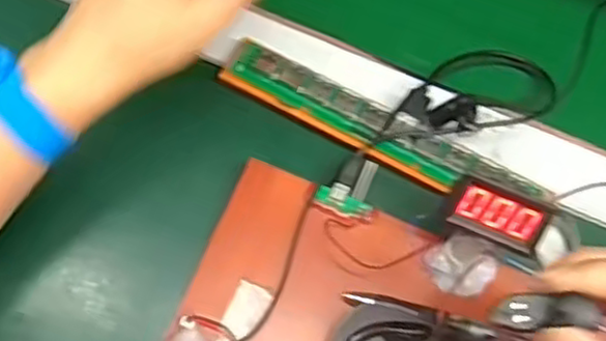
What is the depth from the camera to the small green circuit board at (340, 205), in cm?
39.3
